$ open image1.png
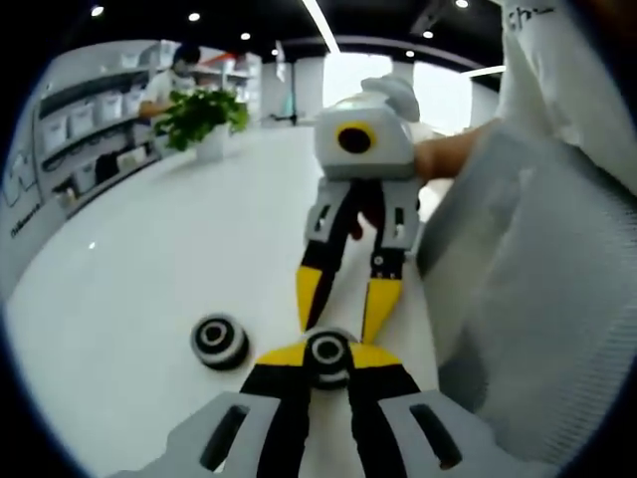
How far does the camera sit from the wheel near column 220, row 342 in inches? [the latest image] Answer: 5 in
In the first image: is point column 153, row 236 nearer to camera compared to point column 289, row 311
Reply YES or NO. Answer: NO
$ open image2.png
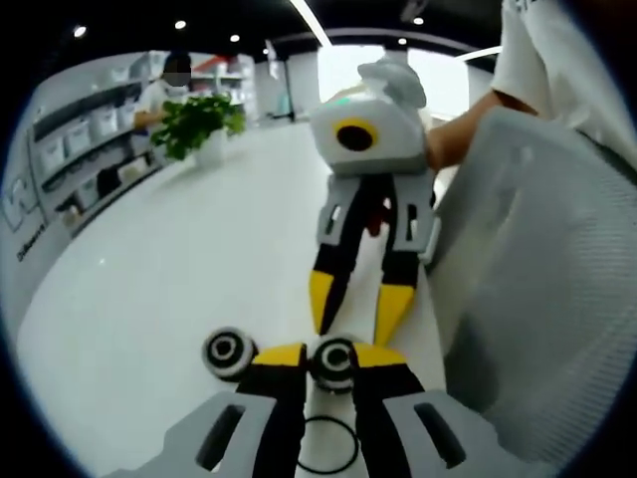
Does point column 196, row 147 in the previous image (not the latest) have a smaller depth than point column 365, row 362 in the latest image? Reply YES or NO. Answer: NO
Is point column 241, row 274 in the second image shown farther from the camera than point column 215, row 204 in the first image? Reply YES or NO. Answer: NO
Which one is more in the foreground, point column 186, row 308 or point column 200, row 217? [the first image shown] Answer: point column 186, row 308
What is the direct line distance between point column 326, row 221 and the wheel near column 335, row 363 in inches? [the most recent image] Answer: 4 in
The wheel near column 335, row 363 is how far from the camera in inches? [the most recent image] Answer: 5 in
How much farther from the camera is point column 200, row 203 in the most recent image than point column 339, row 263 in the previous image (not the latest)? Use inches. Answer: 9 in
